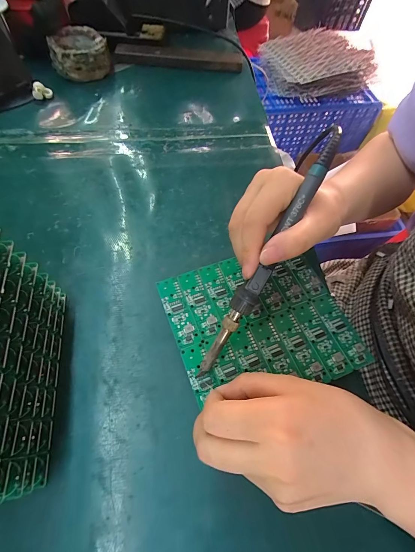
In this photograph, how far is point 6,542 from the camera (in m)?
0.181

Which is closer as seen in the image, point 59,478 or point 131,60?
point 59,478

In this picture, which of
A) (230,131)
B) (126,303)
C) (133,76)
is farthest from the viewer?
(133,76)

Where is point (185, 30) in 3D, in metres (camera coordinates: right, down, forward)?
(-0.039, -0.440, 0.501)

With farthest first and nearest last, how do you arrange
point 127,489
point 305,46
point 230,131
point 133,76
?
1. point 305,46
2. point 133,76
3. point 230,131
4. point 127,489

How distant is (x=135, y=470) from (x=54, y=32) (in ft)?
1.889

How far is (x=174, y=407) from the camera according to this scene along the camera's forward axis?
22.4 centimetres

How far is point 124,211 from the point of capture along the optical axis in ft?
1.047

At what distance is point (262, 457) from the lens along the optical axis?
0.147 meters

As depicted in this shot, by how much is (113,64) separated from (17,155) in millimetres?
230

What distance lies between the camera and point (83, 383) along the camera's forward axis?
0.752ft

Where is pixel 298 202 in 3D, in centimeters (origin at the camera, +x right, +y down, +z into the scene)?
(6.5, -5.2, 19.8)

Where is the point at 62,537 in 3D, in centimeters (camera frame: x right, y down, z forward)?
(-9.5, 17.2, 18.3)

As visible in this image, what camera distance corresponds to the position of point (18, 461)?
0.178 m

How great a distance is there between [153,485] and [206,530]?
4.5 centimetres

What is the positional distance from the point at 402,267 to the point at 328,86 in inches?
39.19

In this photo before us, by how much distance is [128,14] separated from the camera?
18.32 inches

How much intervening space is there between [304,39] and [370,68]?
26.9 cm

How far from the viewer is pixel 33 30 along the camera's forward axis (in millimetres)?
413

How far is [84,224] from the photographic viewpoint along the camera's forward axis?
308mm

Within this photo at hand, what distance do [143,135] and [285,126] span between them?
84.4 cm

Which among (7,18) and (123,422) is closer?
(123,422)

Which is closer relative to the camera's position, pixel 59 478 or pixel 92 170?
pixel 59 478
